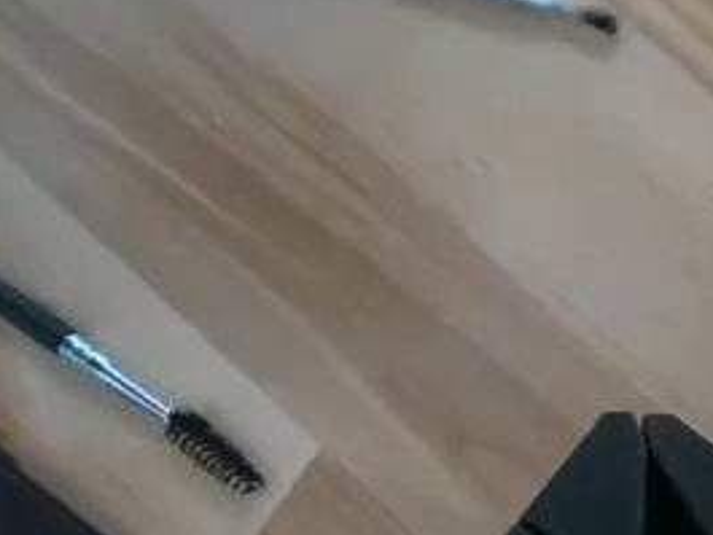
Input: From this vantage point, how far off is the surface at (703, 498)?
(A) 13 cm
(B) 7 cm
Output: (B) 7 cm
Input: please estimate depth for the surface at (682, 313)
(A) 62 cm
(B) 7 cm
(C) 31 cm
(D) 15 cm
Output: (D) 15 cm
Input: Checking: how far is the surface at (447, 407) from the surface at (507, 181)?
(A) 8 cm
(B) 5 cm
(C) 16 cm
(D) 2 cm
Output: (B) 5 cm
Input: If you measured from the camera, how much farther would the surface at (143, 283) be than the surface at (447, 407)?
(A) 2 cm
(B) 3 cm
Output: (B) 3 cm
